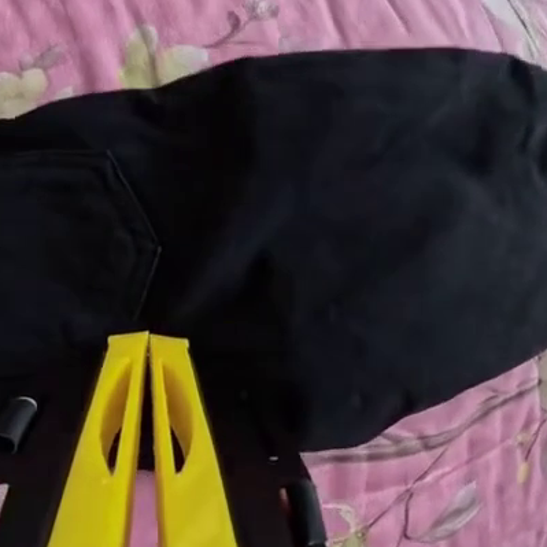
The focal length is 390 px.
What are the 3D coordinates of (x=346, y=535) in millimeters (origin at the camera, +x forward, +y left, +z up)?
(177, -47, -133)

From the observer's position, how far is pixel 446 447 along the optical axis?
203mm

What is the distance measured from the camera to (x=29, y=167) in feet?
0.507

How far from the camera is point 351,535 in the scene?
17.8cm

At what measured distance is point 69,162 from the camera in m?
0.161

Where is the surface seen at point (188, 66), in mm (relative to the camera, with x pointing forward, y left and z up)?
(195, 39, 114)

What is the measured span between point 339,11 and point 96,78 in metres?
0.160

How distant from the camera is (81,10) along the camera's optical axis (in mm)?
184

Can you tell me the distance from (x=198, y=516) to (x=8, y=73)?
23.7 cm

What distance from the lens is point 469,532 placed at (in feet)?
0.696

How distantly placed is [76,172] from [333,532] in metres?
0.221

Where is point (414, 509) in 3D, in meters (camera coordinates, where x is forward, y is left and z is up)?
(0.196, -0.091, -0.128)

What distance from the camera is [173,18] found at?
7.70 inches

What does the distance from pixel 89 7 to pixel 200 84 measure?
0.293ft

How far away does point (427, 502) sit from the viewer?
0.652ft

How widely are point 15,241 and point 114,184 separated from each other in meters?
0.053

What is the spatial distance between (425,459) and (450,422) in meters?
0.025

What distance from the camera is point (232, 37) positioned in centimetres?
20.4
